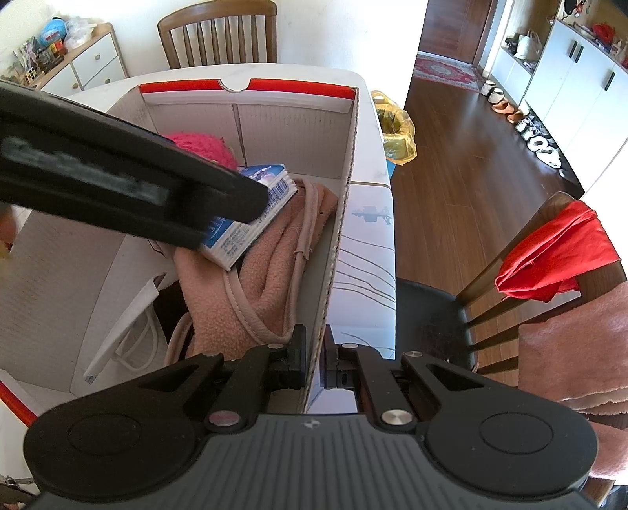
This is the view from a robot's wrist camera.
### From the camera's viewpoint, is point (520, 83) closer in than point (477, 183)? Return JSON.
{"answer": false}

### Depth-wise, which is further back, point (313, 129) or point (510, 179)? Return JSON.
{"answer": "point (510, 179)"}

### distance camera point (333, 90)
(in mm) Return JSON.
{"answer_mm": 195}

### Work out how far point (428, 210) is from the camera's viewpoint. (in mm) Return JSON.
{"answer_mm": 1190}

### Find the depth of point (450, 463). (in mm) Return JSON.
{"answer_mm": 40}

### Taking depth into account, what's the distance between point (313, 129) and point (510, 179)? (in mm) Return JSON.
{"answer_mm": 1614}

